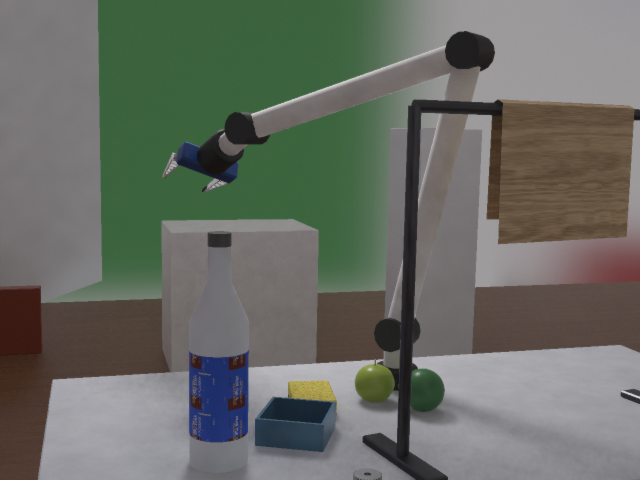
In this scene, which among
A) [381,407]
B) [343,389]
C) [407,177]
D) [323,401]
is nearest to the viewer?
[407,177]

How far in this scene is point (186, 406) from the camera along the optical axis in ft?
4.127

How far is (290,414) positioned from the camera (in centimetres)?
119.0

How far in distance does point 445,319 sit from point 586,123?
2.611 meters

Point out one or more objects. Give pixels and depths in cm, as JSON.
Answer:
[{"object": "bottle", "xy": [218, 368], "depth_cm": 99.7}, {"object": "ball", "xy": [426, 390], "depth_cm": 122.4}]

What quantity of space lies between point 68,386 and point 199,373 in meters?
0.441

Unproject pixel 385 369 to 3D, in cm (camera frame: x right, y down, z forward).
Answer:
(10.5, 20.7, 128.8)

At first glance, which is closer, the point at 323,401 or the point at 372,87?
the point at 323,401

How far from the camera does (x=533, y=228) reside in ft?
3.581

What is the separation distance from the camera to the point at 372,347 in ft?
14.380

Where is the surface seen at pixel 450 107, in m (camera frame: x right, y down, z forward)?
(0.164, -0.167, 1.012)

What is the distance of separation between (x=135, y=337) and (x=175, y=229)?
0.983m

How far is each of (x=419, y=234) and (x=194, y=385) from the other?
47.9 centimetres

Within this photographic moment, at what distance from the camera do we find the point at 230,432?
1013mm

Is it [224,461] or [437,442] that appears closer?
[224,461]

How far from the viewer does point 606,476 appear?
1028mm

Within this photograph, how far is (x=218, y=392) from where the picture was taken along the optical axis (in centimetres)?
100.1

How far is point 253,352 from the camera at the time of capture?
3.876 meters
